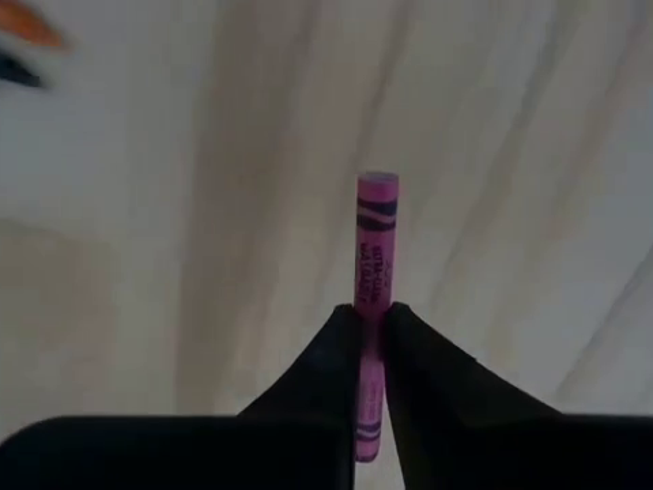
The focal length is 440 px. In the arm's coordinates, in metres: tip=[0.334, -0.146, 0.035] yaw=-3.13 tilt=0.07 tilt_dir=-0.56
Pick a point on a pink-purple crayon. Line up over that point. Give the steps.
Pink-purple crayon: at (374, 245)
Going straight down, the gripper lands at: (366, 264)
Gap right in the picture ~ 0.000 m
Gap up in the picture ~ 0.024 m
Picture right, in the arm's axes = (cos(yaw), sin(yaw)) = (cos(-3.13), sin(-3.13)) = (-1.000, -0.012)
Picture up, in the arm's axes = (-sin(yaw), cos(yaw)) = (0.012, -1.000)
Move = gap right * picture right + gap up * picture up = 0.000 * (-1.000, -0.012) + 0.024 * (0.012, -1.000) = (0.000, -0.024) m
New position = tip + move = (0.334, -0.146) + (0.000, -0.024) = (0.334, -0.170) m
Length of the move = sqrt(0.000**2 + (-0.024)**2) = 0.024 m
Already lined up (within 0.02 m)? 0.024 >= 0.02, so no
